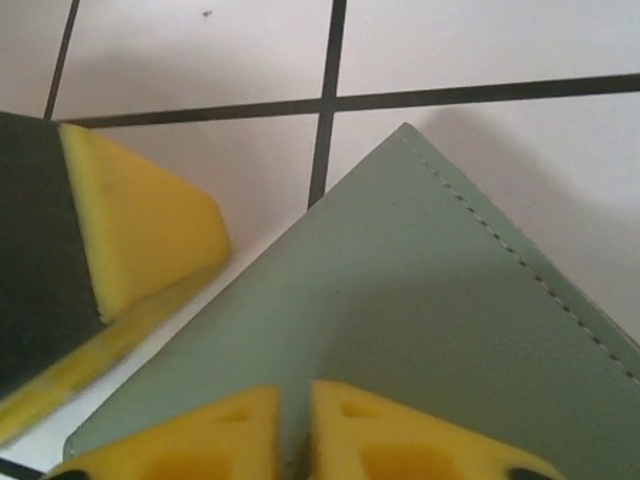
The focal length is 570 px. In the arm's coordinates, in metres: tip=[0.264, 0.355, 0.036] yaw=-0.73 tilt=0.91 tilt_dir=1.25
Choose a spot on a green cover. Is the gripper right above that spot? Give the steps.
Green cover: at (406, 292)
Spot straight below the gripper: (305, 412)
Gap right in the picture ~ 0.019 m
Gap up in the picture ~ 0.019 m
Picture right, in the arm's axes = (cos(yaw), sin(yaw)) = (cos(-0.73), sin(-0.73)) = (0.745, -0.667)
Picture up, in the arm's axes = (-sin(yaw), cos(yaw)) = (0.667, 0.745)
Move = gap right * picture right + gap up * picture up = 0.019 * (0.745, -0.667) + 0.019 * (0.667, 0.745) = (0.027, 0.001) m
Goal = tip + move = (0.264, 0.355) + (0.027, 0.001) = (0.291, 0.356) m
Distance to move = sqrt(0.027**2 + 0.001**2) = 0.027 m
Lined up (within 0.02 m)? 0.027 >= 0.02, so no
